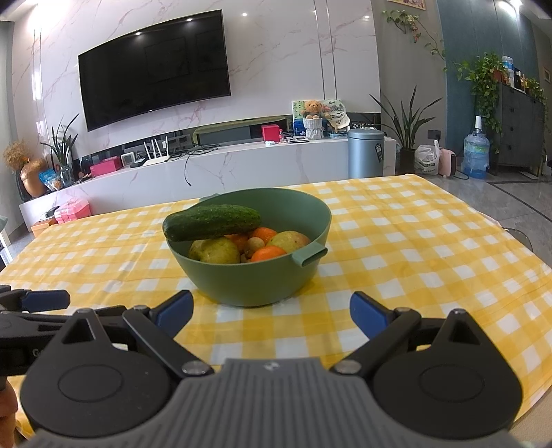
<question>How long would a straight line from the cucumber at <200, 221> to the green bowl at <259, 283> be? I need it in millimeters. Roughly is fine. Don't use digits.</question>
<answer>ninety-seven millimetres</answer>
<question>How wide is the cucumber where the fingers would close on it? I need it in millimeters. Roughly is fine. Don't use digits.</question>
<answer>thirty-seven millimetres</answer>
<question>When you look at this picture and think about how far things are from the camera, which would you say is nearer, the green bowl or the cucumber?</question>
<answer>the green bowl</answer>
